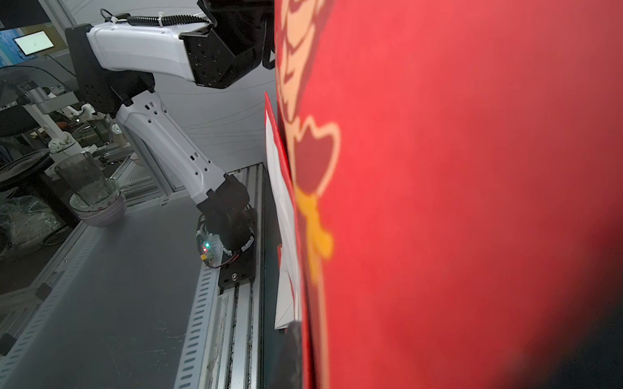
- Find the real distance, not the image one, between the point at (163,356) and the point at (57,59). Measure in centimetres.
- 79.0 cm
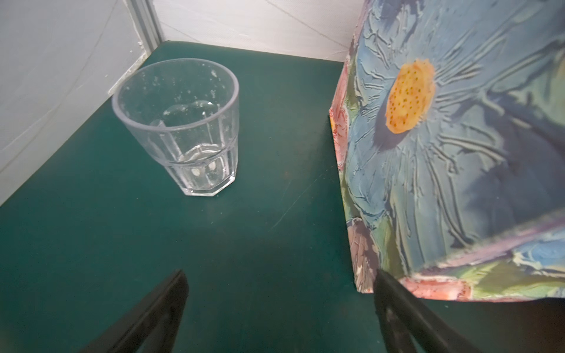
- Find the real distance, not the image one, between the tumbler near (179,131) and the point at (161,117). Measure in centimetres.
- 6.3 cm
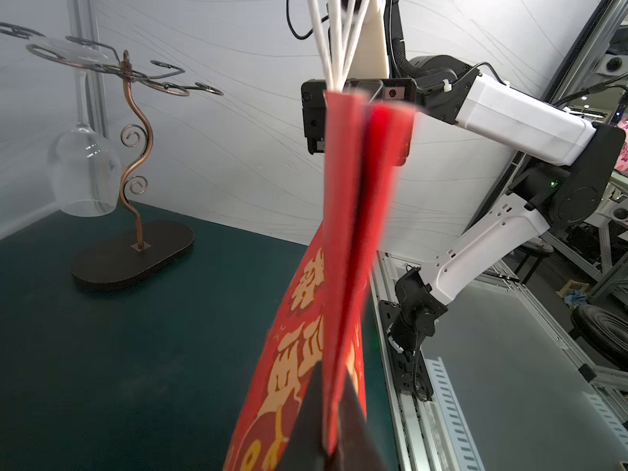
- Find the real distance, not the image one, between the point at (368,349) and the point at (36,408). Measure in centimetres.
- 45.8 cm
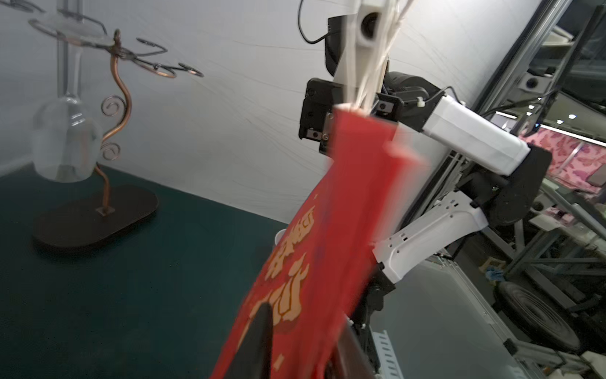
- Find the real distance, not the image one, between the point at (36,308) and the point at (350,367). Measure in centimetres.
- 47.9 cm
